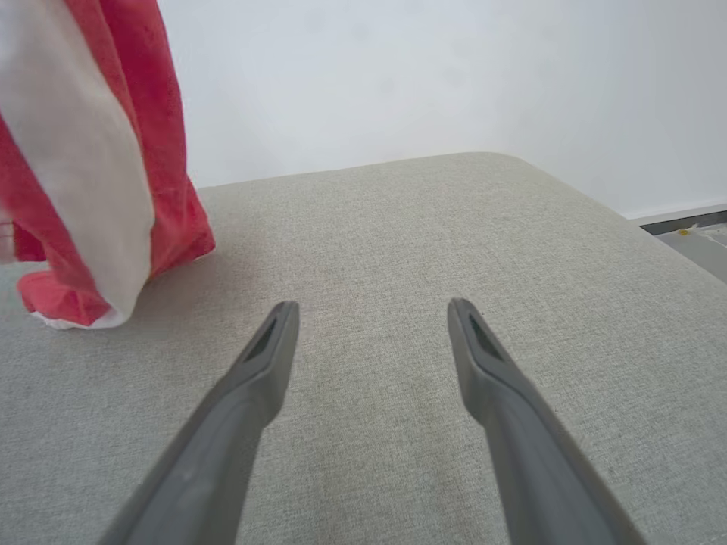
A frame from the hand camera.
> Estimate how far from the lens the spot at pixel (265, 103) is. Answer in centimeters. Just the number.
62.3
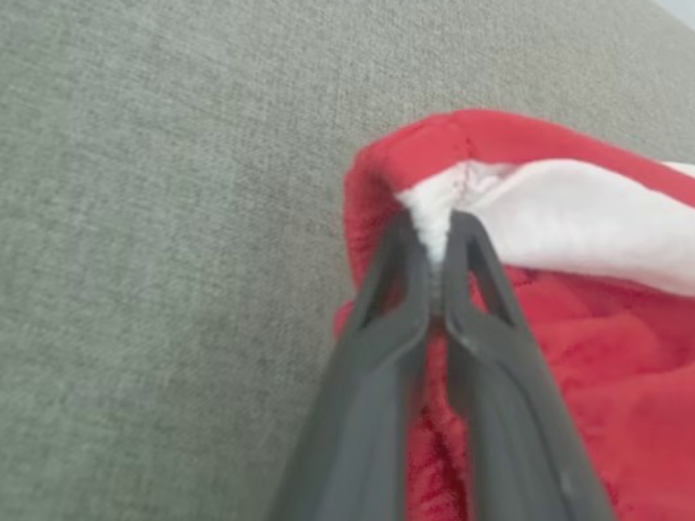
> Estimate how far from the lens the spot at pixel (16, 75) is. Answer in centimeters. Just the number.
12.1
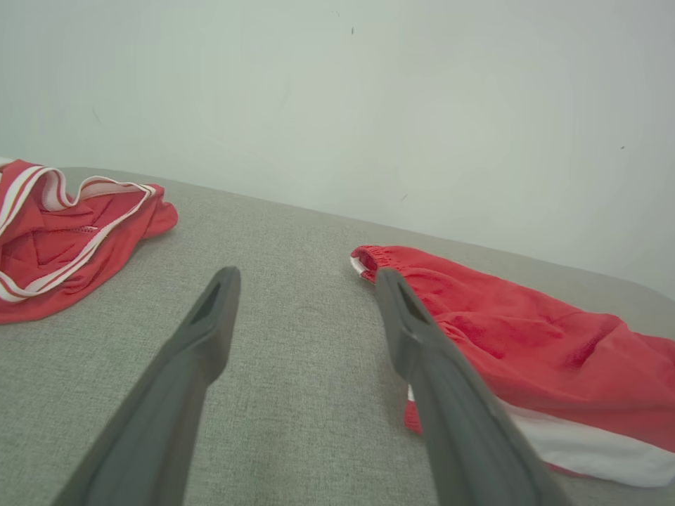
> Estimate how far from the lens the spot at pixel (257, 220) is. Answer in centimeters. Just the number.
39.8
